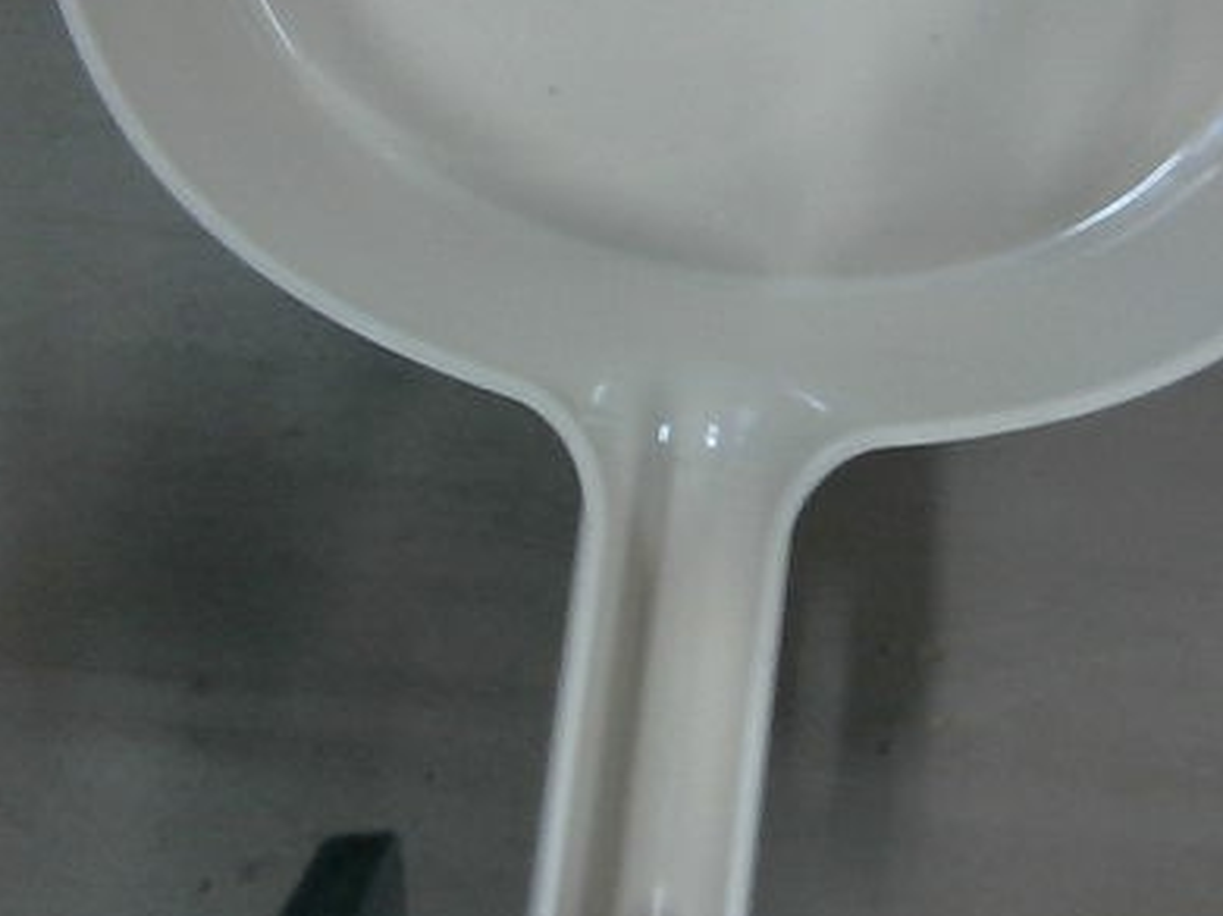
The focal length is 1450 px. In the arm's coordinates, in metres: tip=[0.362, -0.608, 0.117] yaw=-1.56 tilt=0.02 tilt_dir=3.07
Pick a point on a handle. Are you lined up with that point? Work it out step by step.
Handle: pixel (694, 490)
Spot straight below the gripper: (795, 565)
Offset right in the picture ~ -0.018 m
Offset up in the picture ~ 0.029 m
Picture right, in the arm's axes = (cos(yaw), sin(yaw)) = (cos(-1.56), sin(-1.56)) = (0.011, -1.000)
Picture up, in the arm's axes = (-sin(yaw), cos(yaw)) = (1.000, 0.011)
Move = offset right * picture right + offset up * picture up = -0.018 * (0.011, -1.000) + 0.029 * (1.000, 0.011) = (0.029, 0.018) m
Target = tip + move = (0.362, -0.608) + (0.029, 0.018) = (0.391, -0.590) m
Length of the move = sqrt(0.029**2 + 0.018**2) = 0.034 m
Lined up (within 0.02 m)? 0.034 >= 0.02, so no
